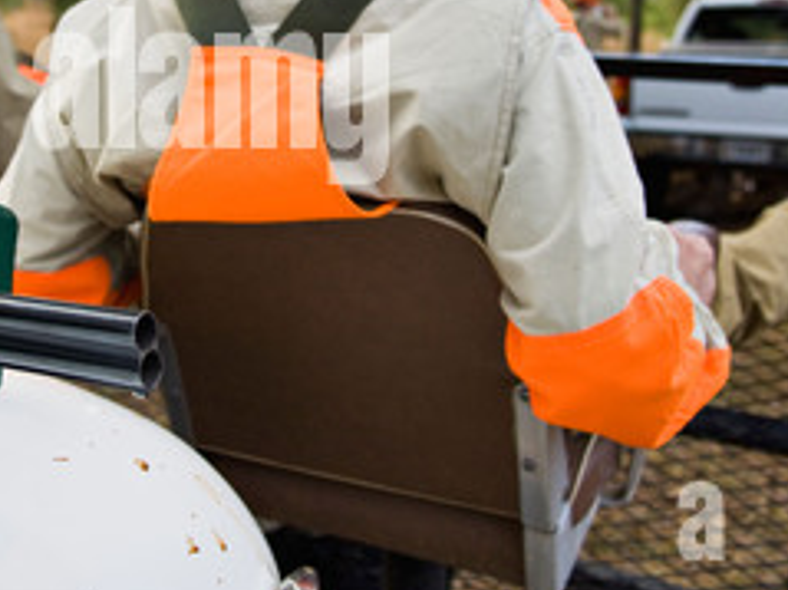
Please report the distance between the lens and the khaki shirt at column 387, row 113. I need it in centimeters. A rough figure will do. -> About 151 cm
